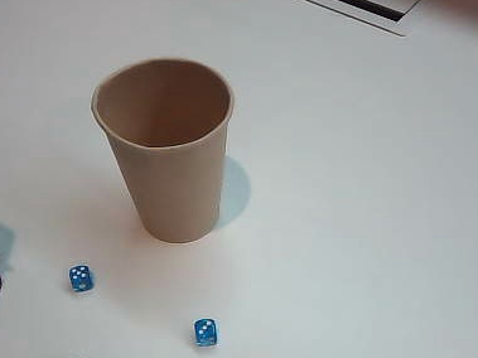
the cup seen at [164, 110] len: 0.10 m
